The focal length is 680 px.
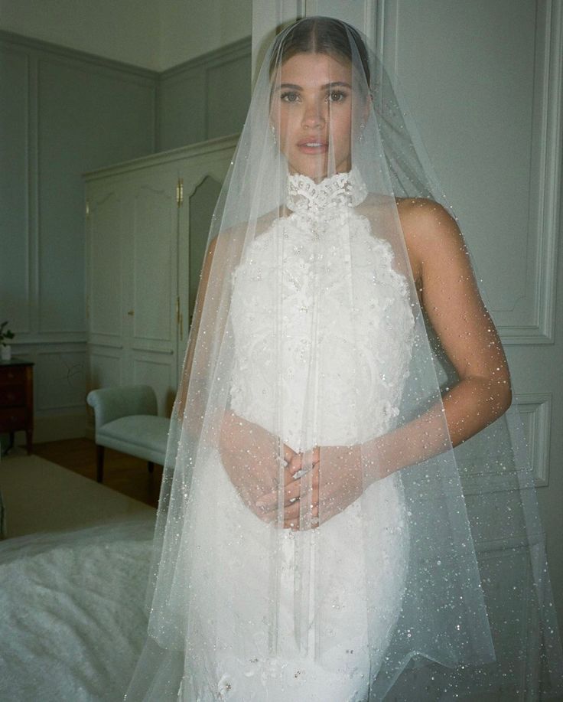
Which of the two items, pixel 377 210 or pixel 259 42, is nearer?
pixel 377 210

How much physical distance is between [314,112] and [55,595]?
48.5 inches

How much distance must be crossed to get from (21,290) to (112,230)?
2.72ft

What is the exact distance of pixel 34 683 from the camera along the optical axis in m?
1.29

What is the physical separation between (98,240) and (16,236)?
0.61 metres

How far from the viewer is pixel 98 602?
160cm

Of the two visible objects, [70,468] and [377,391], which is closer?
[377,391]

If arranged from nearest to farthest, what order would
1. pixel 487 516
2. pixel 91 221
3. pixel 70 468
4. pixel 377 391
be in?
1. pixel 377 391
2. pixel 487 516
3. pixel 70 468
4. pixel 91 221

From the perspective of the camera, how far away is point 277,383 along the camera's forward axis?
100cm

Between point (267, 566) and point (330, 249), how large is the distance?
1.57 feet

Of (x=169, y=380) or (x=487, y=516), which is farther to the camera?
(x=169, y=380)

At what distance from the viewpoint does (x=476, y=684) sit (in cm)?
108

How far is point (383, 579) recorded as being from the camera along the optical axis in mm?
969

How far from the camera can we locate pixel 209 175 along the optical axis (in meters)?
4.38

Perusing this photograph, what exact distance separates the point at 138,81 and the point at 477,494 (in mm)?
5334

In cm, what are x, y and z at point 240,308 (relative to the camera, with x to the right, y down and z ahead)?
(-6, -7, 108)

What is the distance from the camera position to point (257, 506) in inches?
39.0

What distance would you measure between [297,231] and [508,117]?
807 mm

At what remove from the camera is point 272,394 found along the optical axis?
1.02 metres

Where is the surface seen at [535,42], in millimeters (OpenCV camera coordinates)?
(601, -731, 1619)

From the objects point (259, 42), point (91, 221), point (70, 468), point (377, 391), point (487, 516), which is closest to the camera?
point (377, 391)

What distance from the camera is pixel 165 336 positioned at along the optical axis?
4836 millimetres

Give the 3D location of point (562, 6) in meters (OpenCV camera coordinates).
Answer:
(0.67, -0.82, 1.63)
